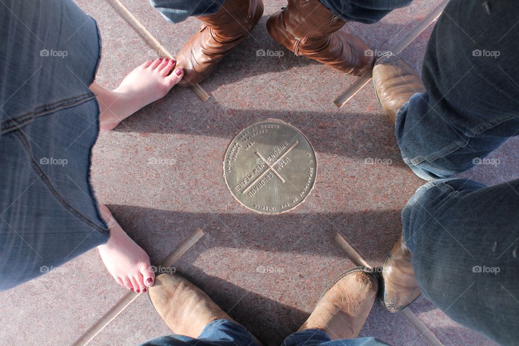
Find the true width of the worn tan cowboy boot at (x=184, y=305).
(A) 97 millimeters (B) 151 millimeters

A

Can the hand, opened 80 millimeters, get around the bronze survey marker disc?
(A) No (B) Yes

A

How far into the scene is the bronze survey marker disc, counting from the camera?
(A) 783 millimeters (B) 474 millimeters

A

